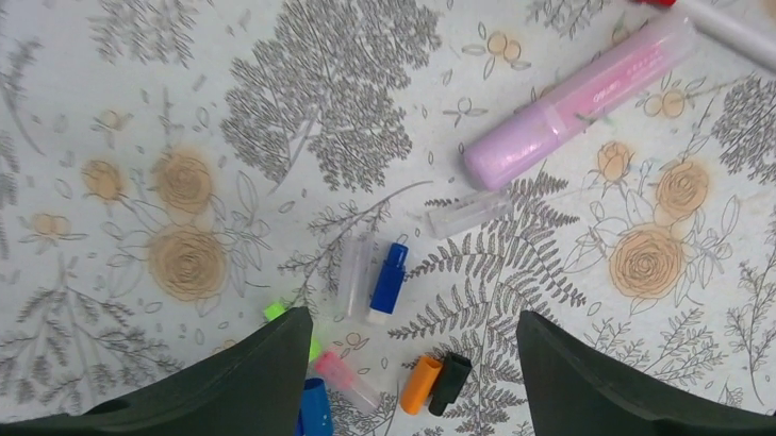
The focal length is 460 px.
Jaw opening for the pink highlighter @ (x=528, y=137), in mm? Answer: 22 millimetres
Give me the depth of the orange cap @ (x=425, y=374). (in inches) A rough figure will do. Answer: Looks like 9 inches.
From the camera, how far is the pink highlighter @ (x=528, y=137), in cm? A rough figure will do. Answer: The depth is 21 centimetres.
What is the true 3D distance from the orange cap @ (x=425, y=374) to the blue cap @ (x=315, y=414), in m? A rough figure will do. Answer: It's about 0.06 metres.
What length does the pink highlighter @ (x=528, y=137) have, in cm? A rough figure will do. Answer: close to 12 centimetres
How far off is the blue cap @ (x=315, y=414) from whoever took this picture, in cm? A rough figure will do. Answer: About 24 centimetres.
